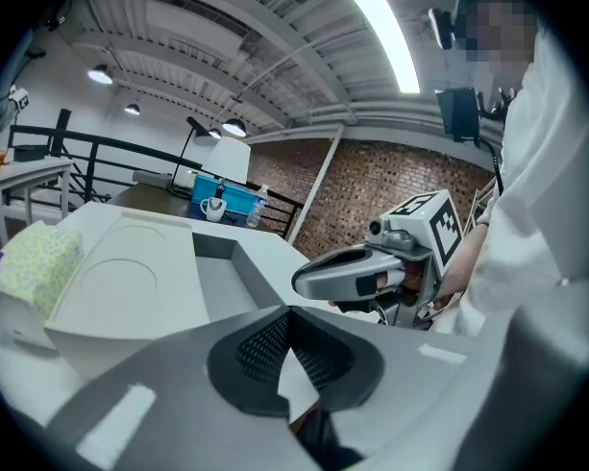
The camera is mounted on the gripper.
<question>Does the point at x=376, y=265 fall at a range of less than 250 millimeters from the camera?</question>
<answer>Yes</answer>
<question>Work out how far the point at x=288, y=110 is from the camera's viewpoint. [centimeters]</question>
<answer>280.3 centimeters</answer>
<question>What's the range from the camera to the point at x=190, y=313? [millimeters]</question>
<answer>106 millimeters</answer>
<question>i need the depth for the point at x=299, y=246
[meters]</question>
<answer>2.507 meters</answer>
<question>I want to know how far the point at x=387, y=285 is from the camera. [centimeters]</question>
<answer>12.0 centimeters</answer>
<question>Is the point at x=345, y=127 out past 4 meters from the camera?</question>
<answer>No</answer>
